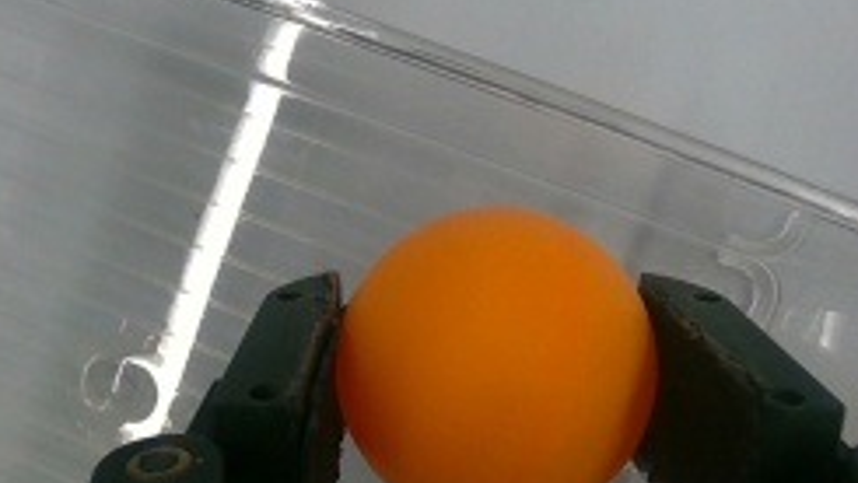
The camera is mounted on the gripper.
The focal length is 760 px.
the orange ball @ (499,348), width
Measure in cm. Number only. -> 3.4
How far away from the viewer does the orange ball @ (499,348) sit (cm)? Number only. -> 7.5
